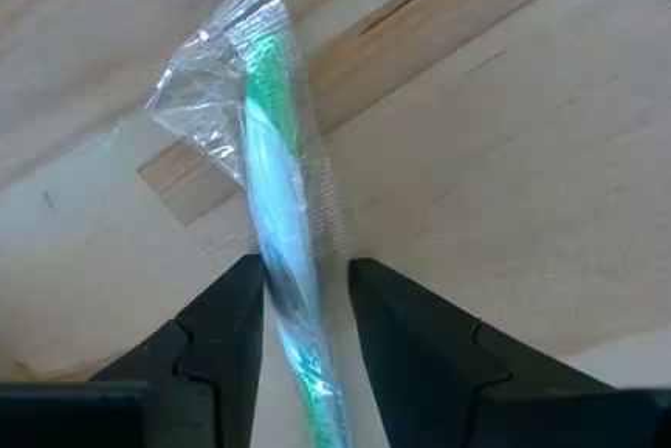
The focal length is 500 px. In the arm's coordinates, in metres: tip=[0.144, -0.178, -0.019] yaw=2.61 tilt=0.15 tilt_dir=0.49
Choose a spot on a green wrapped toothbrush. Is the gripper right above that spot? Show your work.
Green wrapped toothbrush: at (282, 205)
Going straight down, the gripper lands at: (308, 281)
Offset right in the picture ≈ -0.005 m
Offset up in the picture ≈ 0.025 m
Picture right, in the arm's axes = (cos(yaw), sin(yaw)) = (cos(2.61), sin(2.61)) = (-0.862, 0.507)
Picture up, in the arm's axes = (-sin(yaw), cos(yaw)) = (-0.507, -0.862)
Move = offset right × picture right + offset up × picture up = -0.005 × (-0.862, 0.507) + 0.025 × (-0.507, -0.862) = (-0.008, -0.024) m
New position = tip + move = (0.144, -0.178) + (-0.008, -0.024) = (0.136, -0.202) m
Length of the move = √((-0.008)² + (-0.024)²) = 0.025 m
Lined up (within 0.02 m)? 0.025 ≥ 0.02, so no
